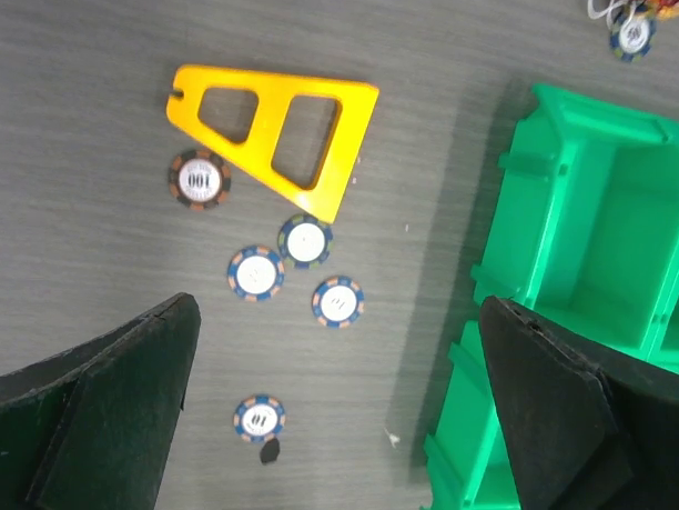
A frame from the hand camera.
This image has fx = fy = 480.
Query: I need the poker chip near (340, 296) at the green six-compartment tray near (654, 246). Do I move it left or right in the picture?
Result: right
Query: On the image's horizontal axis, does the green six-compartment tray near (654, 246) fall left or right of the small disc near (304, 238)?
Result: right
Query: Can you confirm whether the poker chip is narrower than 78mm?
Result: Yes.
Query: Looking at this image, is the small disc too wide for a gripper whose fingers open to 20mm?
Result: Yes.
